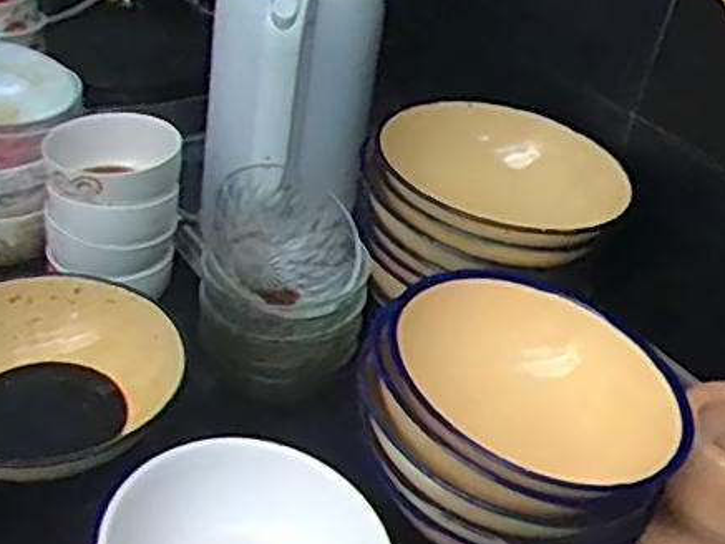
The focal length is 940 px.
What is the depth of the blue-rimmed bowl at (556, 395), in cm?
58.8
